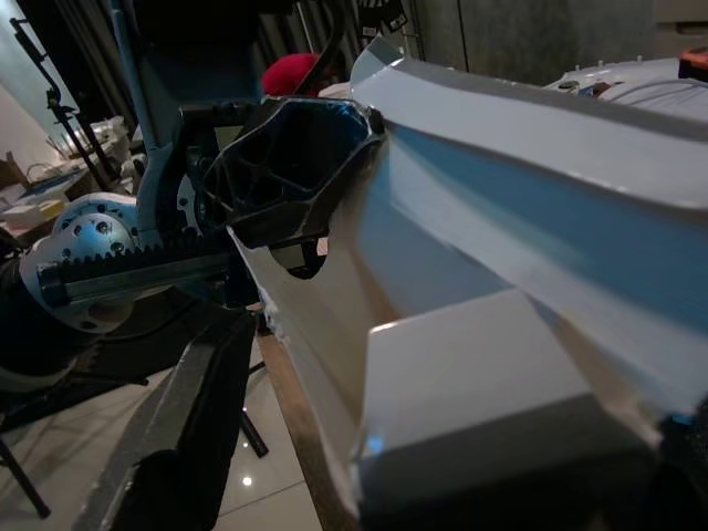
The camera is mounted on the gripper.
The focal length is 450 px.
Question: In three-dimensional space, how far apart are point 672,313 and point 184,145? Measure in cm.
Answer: Measured point to point, point 672,313 and point 184,145 are 13.0cm apart.

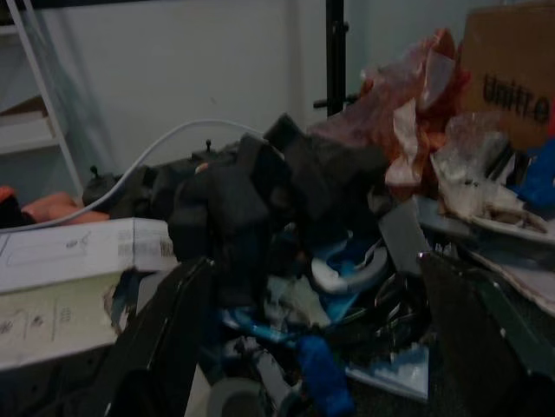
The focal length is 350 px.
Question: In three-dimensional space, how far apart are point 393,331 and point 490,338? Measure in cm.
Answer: Measured point to point, point 393,331 and point 490,338 are 12.4cm apart.

